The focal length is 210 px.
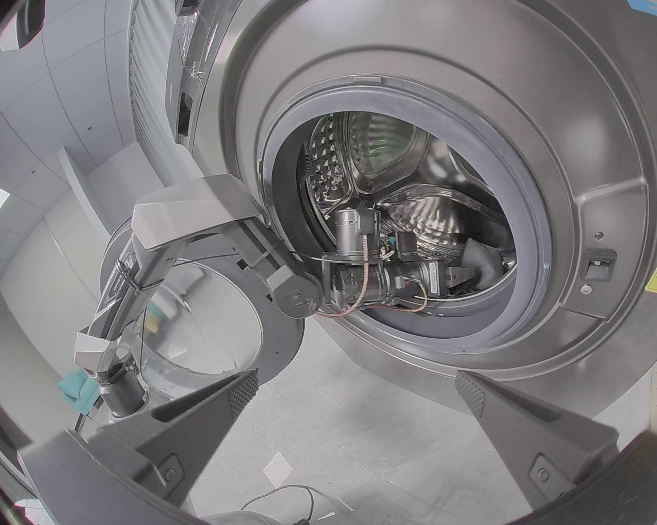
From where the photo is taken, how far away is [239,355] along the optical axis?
1.395 feet

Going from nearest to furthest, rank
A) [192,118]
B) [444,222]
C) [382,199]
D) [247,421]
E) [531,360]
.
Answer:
[531,360]
[192,118]
[444,222]
[382,199]
[247,421]

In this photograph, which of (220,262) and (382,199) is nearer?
(220,262)

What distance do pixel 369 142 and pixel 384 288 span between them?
35.7 cm

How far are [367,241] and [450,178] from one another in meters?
0.272

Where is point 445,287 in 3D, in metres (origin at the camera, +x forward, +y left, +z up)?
(0.257, -0.157, -0.033)

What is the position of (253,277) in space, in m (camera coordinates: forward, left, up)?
(0.347, 0.126, -0.024)

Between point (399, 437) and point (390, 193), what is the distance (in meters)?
0.605

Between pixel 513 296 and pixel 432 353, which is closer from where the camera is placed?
pixel 513 296

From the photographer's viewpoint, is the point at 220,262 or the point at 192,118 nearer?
the point at 192,118

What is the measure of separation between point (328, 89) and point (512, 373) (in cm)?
32.8

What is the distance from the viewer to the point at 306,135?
0.207 m

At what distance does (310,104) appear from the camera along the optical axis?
13.0 centimetres

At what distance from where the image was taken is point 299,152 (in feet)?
0.781

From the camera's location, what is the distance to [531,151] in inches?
2.66

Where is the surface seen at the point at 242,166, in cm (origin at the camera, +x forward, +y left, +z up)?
(26.2, 11.7, 12.8)

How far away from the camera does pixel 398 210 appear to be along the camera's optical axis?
51.7cm

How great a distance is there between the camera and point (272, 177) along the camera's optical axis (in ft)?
0.753

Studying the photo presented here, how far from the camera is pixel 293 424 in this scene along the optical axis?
57.1cm

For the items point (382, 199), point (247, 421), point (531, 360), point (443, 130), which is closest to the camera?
point (443, 130)

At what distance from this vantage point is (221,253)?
324mm

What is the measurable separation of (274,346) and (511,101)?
1.558ft

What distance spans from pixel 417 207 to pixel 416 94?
41.9 centimetres
